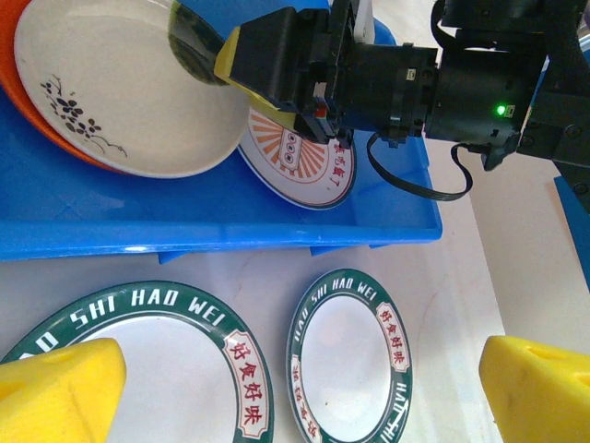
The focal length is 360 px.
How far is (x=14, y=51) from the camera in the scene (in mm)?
201

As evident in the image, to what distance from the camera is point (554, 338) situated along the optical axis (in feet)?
2.153

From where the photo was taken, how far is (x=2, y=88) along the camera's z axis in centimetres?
21.1

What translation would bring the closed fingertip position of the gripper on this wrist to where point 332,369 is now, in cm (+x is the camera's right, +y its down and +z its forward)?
(3.3, 10.3, 24.3)

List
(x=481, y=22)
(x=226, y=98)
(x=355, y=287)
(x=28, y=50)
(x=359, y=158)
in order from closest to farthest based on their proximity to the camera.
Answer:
(x=481, y=22) → (x=28, y=50) → (x=226, y=98) → (x=355, y=287) → (x=359, y=158)

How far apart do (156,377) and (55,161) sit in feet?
0.496

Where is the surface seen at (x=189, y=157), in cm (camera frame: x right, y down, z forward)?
(-7.6, -4.5, 25.9)

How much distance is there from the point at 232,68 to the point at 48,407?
0.208 metres

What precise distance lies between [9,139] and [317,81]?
18.6cm

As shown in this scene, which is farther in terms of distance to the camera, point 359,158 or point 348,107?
point 359,158

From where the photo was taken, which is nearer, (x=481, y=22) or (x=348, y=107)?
(x=481, y=22)

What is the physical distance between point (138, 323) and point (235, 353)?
7.4cm

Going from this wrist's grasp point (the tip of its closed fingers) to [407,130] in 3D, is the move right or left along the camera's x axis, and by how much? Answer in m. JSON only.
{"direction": "right", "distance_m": 0.068}

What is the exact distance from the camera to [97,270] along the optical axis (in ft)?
0.746

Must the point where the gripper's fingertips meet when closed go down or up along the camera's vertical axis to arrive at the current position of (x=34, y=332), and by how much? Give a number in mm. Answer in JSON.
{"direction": "down", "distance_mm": 23}

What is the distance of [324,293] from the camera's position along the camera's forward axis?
1.134 ft

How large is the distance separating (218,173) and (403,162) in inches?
7.59

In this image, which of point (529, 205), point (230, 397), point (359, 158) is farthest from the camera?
point (529, 205)

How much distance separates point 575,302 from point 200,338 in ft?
2.252

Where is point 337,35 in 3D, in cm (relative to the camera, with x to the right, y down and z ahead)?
(2.4, -10.4, 20.2)

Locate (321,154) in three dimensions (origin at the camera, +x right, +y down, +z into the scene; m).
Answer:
(0.028, -0.072, 0.395)

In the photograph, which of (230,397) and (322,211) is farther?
(322,211)

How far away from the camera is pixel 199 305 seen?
0.253 metres

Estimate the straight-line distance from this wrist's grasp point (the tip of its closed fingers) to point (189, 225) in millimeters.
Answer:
101

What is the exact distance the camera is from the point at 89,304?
207 millimetres

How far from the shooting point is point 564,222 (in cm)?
65.7

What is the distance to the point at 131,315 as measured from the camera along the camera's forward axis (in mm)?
225
